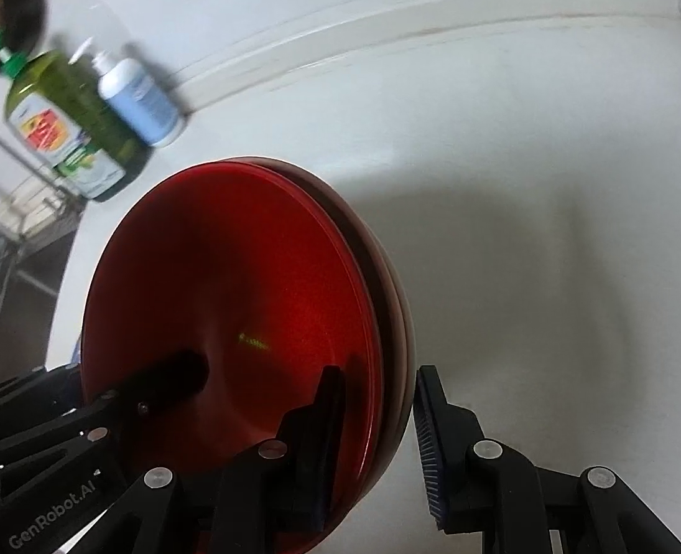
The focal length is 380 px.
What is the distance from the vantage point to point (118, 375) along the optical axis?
13.1 centimetres

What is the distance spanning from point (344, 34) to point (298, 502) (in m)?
0.436

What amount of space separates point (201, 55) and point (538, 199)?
411 millimetres

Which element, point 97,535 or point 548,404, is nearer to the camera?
point 97,535

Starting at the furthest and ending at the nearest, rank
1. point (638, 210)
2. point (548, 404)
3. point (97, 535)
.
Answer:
point (638, 210) > point (548, 404) > point (97, 535)

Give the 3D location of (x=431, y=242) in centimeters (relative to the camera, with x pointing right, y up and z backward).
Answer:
(6.1, 2.3, -25.1)

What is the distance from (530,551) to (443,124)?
0.308 metres

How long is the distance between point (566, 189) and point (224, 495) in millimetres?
268

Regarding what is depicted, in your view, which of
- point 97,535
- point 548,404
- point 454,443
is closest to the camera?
point 97,535

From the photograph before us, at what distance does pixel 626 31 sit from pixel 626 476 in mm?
447

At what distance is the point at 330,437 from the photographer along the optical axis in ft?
0.282

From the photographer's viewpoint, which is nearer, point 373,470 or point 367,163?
point 373,470

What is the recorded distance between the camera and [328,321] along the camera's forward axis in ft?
0.437

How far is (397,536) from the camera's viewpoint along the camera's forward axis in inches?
7.05

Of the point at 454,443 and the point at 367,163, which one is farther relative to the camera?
the point at 367,163

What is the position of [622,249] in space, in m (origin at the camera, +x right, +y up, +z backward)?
(0.182, 0.017, -0.199)

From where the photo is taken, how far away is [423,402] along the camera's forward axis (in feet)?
0.311

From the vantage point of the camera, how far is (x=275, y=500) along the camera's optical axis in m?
0.067

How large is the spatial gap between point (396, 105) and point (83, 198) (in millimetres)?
489

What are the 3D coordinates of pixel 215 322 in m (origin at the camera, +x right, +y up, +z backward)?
(-0.052, -0.019, -0.152)

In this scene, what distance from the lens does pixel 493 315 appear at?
0.707 ft

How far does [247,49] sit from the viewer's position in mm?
389

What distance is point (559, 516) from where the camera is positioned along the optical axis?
58 mm
